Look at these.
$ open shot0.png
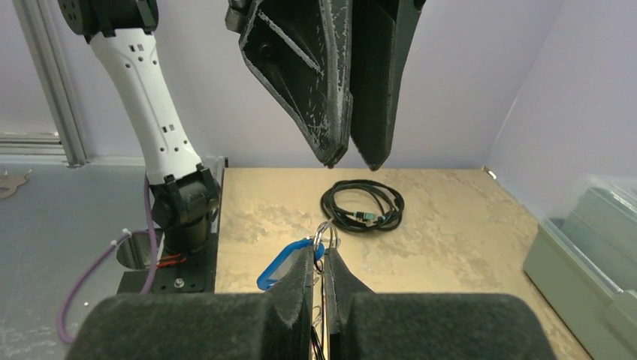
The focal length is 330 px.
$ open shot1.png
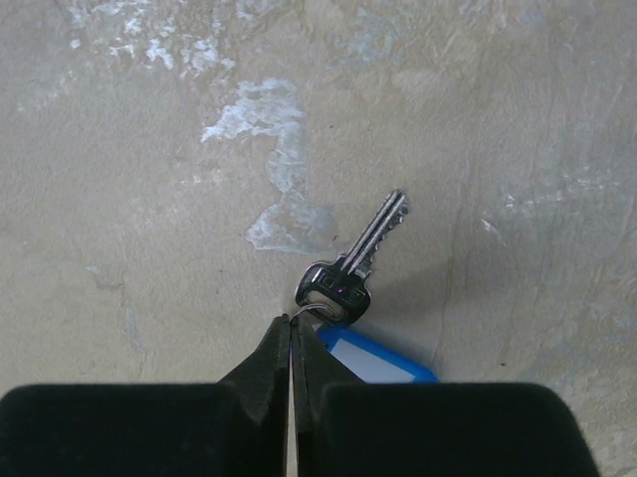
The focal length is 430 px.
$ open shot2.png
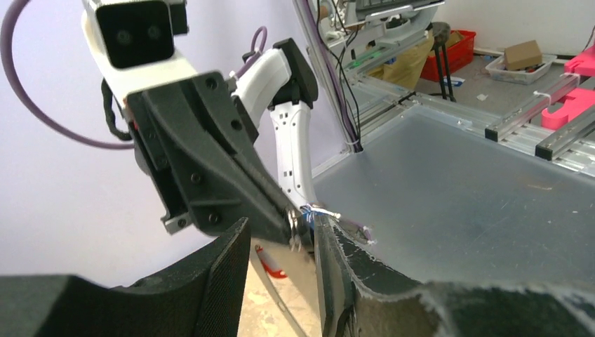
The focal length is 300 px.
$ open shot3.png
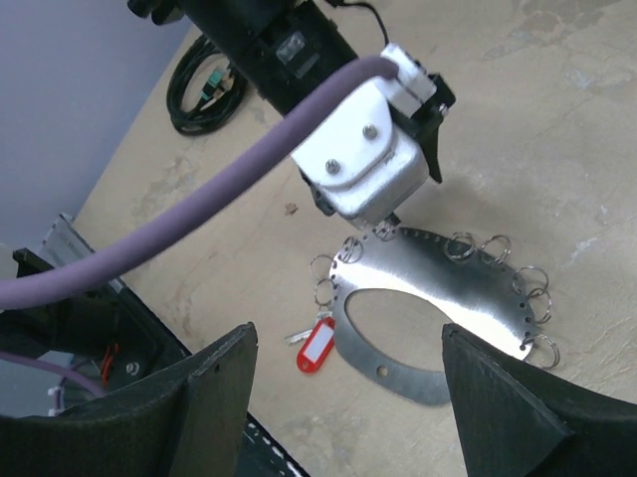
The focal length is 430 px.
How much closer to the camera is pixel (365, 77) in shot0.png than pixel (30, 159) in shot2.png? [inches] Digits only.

17.1

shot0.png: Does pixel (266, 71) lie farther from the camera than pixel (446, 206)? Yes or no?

No.

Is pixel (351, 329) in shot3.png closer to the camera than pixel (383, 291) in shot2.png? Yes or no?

No.

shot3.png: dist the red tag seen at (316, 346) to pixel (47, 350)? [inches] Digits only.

11.3

